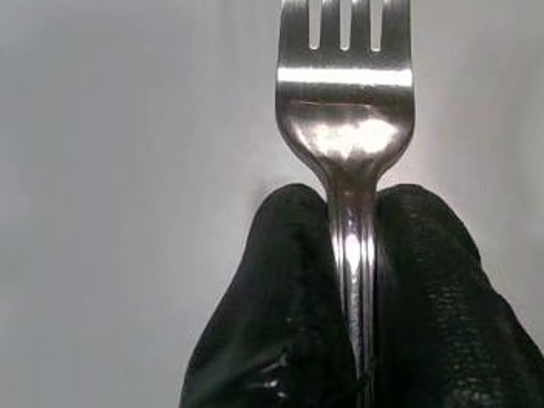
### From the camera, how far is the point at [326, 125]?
10.2 cm

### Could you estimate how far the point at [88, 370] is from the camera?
14.1 cm

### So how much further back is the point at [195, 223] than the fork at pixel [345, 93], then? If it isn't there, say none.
5.2 cm

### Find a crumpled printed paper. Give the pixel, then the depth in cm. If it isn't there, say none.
none

